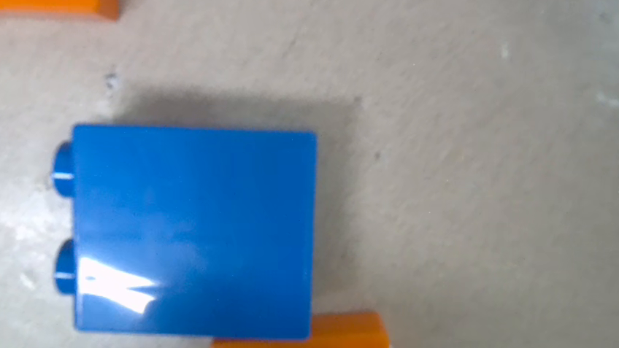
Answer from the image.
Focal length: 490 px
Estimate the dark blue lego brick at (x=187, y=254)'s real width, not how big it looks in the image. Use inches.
1.5
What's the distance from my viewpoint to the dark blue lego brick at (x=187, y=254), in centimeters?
7.9
